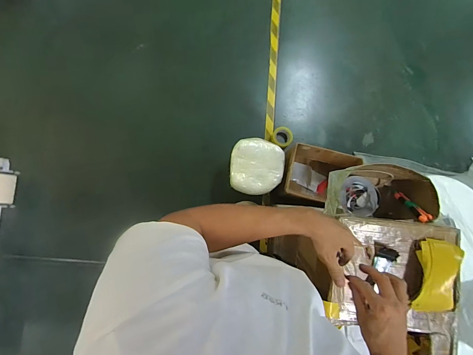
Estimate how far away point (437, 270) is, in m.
0.693
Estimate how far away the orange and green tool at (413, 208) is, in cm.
80.5
